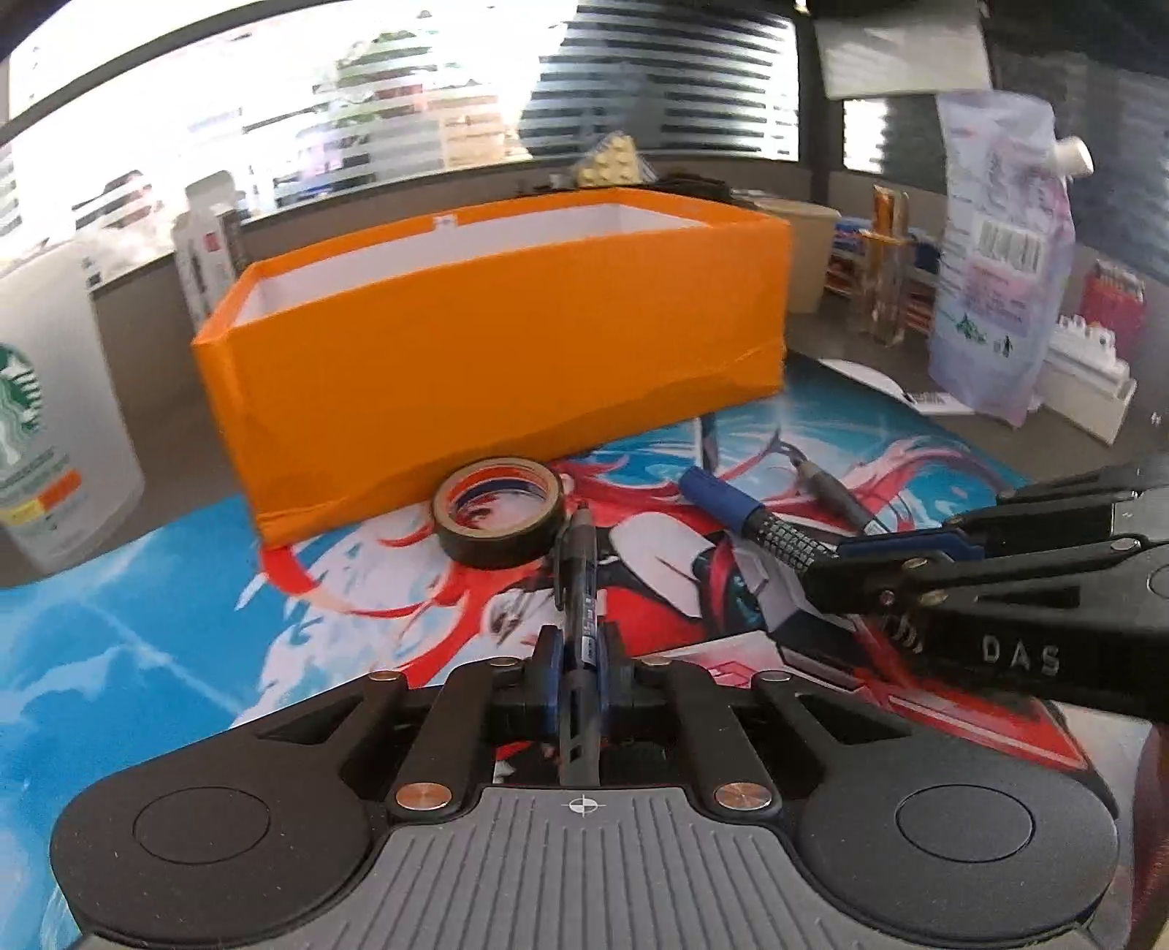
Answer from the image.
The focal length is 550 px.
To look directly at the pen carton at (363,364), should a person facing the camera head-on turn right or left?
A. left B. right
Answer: B
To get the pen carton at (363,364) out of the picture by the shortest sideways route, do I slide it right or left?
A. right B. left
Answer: B
